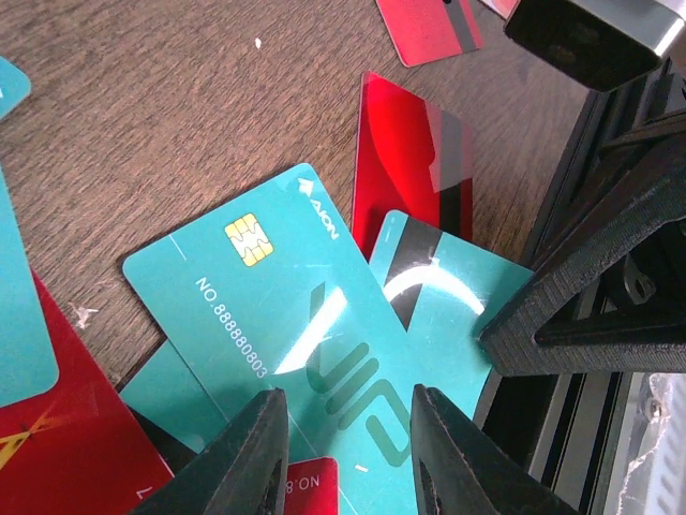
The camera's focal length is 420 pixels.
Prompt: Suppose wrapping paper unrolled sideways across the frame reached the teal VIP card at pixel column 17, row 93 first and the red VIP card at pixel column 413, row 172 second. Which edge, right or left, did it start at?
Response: Left.

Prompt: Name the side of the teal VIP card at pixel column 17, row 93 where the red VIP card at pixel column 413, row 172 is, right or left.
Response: Right.

